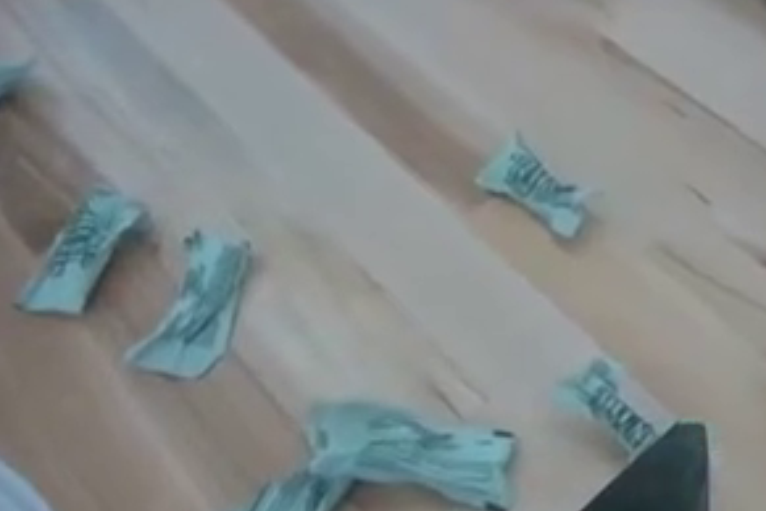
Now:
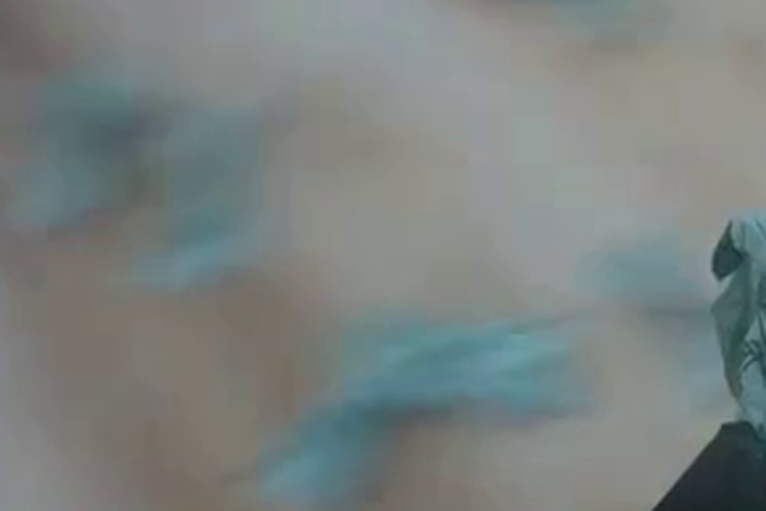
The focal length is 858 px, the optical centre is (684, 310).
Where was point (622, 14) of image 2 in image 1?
[577, 219]
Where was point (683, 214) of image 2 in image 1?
[617, 363]
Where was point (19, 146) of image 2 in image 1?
[11, 243]
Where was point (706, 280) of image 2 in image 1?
[633, 412]
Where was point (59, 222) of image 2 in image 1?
[37, 309]
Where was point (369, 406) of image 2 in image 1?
[332, 482]
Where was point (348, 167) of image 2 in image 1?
[333, 297]
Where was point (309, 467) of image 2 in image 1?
out of view
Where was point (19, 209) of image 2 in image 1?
out of view
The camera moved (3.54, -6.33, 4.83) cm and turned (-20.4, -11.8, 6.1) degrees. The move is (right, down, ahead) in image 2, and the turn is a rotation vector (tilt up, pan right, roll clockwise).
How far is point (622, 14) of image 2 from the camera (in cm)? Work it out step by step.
Match in image 1: (577, 219)
Lens distortion: small
Corrected for the turn = (577, 219) rotated by (20.4, 11.8, -6.1) degrees = (726, -112)
Parallax in y = -112 − 14 = -126 px
Pixels from centre = -112 − 310 = -422 px
Depth = (focal length × move down − pixels from centre × move ahead) ÷ parallax = (858 × (-6.33) − (-422) × 4.83) ÷ (-126) = (-5431.14 − (-2038.26)) ÷ (-126) = -3392.88 ÷ (-126) = 26.9 cm
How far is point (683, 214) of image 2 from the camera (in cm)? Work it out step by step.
Match in image 1: (617, 363)
Lens distortion: small
Corrected for the turn = (617, 363) rotated by (20.4, 11.8, -6.1) degrees = (786, 46)
Parallax in y = 46 − 214 = -168 px
Pixels from centre = 46 − 310 = -264 px
Depth = (focal length × move down − pixels from centre × move ahead) ÷ parallax = (858 × (-6.33) − (-264) × 4.83) ÷ (-168) = (-5431.14 − (-1275.12)) ÷ (-168) = -4156.02 ÷ (-168) = 24.7 cm
